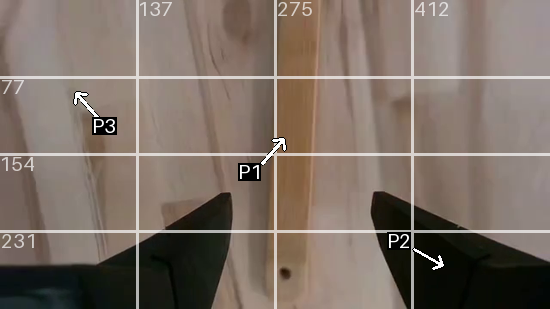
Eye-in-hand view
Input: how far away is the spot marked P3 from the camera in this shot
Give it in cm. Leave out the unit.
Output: 18.1
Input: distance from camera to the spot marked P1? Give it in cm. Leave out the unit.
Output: 15.9
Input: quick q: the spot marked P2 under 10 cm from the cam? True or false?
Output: True.
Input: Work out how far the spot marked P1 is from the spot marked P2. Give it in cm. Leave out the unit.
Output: 10.5
